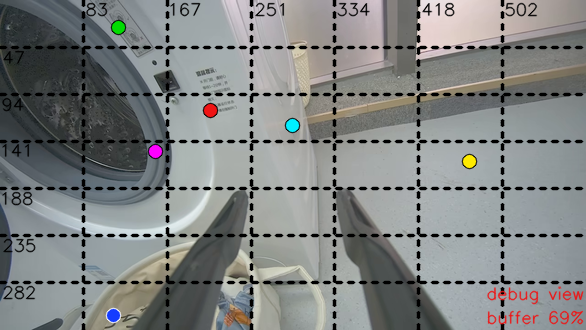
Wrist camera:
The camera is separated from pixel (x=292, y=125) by 17 inches.
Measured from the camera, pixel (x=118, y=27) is 9 inches away.
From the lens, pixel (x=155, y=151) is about 13 inches away.
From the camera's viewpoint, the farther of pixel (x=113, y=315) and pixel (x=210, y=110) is pixel (x=113, y=315).
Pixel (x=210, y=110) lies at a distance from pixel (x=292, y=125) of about 8 inches.
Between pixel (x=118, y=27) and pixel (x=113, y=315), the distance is 18 inches.
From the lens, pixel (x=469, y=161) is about 28 inches away.
